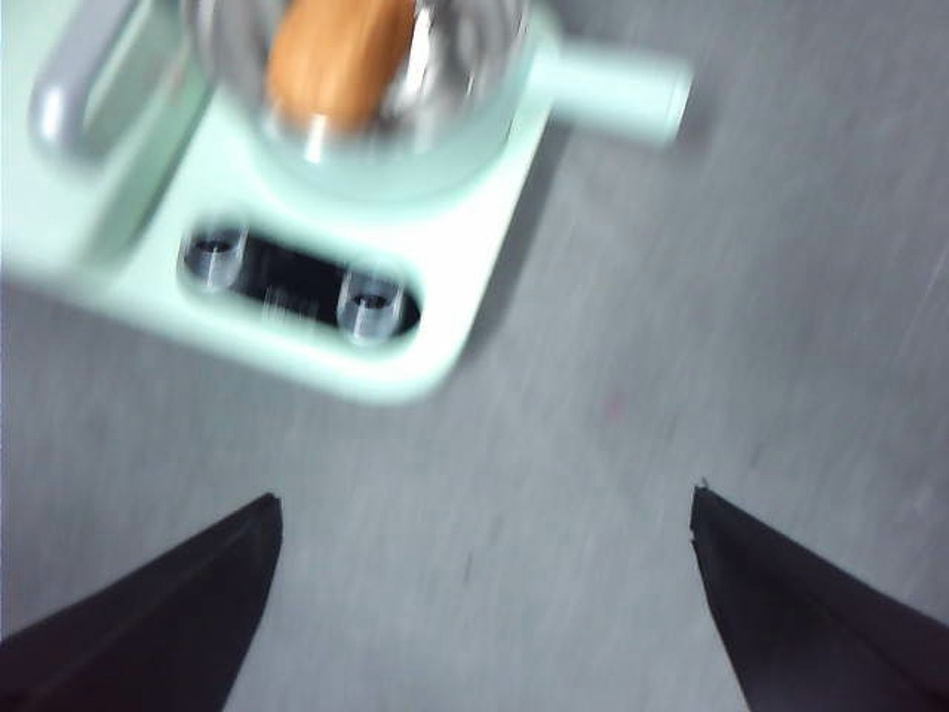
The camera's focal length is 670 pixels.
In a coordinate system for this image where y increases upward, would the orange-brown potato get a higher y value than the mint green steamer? Yes.
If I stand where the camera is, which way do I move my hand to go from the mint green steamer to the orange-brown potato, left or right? Right.
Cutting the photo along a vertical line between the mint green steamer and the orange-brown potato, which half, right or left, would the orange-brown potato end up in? Right.
